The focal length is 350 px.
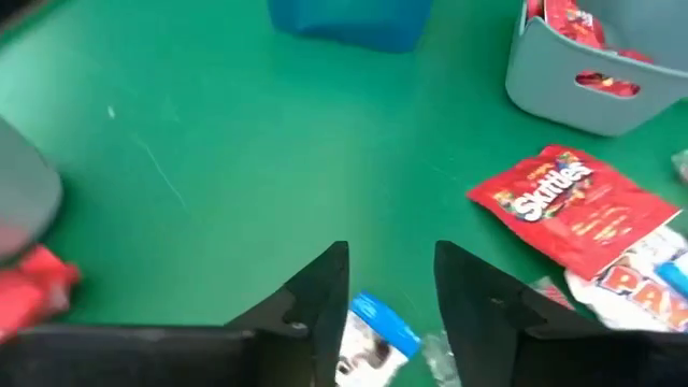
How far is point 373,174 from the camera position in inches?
7.81

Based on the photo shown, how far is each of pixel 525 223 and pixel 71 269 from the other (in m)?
0.22

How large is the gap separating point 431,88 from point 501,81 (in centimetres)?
5.6

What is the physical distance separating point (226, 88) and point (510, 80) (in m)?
0.19

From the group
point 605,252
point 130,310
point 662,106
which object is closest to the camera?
point 130,310

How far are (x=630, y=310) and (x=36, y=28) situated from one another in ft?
1.27

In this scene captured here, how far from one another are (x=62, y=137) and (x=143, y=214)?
0.07 metres

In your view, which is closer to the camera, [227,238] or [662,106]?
[227,238]

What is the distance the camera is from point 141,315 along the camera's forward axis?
0.15 meters

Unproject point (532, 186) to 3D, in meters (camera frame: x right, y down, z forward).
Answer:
(0.105, -0.006, 0.196)

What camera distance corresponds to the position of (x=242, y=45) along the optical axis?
246mm

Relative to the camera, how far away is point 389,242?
178 mm

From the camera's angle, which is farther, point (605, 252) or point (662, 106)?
point (662, 106)

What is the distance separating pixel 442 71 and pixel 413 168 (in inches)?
3.64

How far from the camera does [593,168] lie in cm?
20.4

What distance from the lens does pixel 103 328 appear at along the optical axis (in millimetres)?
36

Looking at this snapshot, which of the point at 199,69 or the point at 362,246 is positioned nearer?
the point at 362,246

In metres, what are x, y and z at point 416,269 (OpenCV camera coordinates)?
(0.034, 0.036, 0.171)

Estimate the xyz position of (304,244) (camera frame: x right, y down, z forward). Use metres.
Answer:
(-0.021, 0.024, 0.173)

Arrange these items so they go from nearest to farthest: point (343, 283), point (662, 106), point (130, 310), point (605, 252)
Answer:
point (343, 283), point (130, 310), point (605, 252), point (662, 106)

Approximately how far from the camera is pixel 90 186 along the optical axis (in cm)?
17.9

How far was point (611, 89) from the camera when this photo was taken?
199 mm

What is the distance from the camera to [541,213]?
184 millimetres
